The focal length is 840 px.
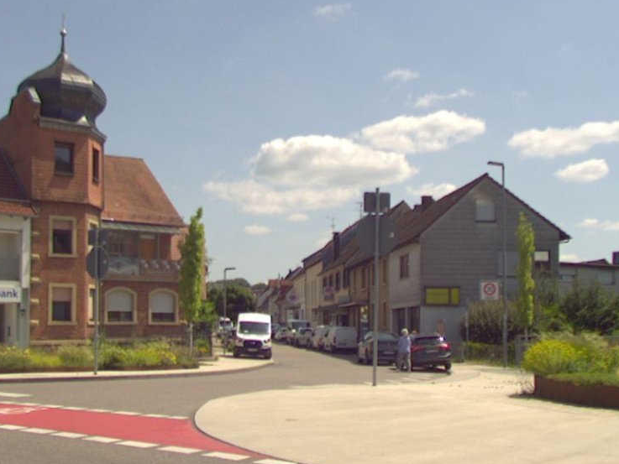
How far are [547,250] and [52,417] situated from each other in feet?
124

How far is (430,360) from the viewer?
32983mm

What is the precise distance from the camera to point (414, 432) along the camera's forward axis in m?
10.3

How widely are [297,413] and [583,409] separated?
13.4 feet

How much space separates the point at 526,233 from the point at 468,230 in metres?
6.89

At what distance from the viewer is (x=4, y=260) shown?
3493 centimetres

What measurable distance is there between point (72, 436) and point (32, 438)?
0.52 meters

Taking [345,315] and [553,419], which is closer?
[553,419]

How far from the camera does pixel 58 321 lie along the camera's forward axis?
115 feet

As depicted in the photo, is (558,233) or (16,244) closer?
(16,244)

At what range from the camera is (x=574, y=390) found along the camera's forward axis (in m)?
12.7

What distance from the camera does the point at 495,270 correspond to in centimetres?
4583

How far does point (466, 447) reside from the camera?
30.2 ft

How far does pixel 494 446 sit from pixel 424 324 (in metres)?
36.2

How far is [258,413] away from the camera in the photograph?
1283 centimetres

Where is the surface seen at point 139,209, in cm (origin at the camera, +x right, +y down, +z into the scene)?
(-856, -109, 4167)

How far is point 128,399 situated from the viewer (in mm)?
16179

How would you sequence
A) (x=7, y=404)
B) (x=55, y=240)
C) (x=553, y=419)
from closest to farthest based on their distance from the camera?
(x=553, y=419), (x=7, y=404), (x=55, y=240)

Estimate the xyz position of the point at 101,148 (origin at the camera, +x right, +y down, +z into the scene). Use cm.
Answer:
(-947, -369, 3785)

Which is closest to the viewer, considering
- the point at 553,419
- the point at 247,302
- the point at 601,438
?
the point at 601,438

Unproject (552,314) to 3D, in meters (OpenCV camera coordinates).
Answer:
(11.93, 4.01, 42.33)

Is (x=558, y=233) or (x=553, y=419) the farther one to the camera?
(x=558, y=233)

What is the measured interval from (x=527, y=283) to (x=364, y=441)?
30.4m
